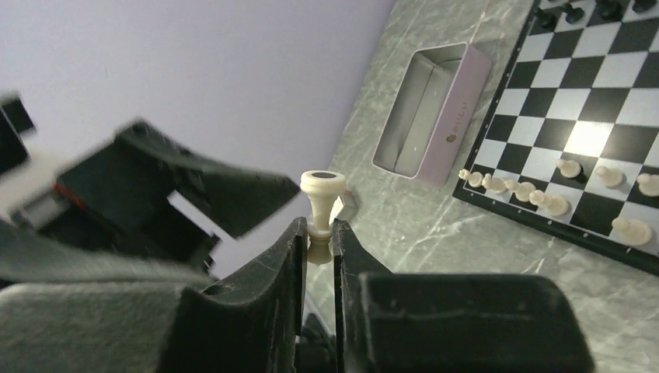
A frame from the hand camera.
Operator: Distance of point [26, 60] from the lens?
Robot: ~52.8 cm
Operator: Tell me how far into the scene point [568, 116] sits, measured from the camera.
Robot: ~32.6 cm
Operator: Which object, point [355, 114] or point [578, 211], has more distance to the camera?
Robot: point [355, 114]
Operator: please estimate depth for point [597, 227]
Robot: ~28.0 cm
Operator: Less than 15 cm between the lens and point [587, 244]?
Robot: no
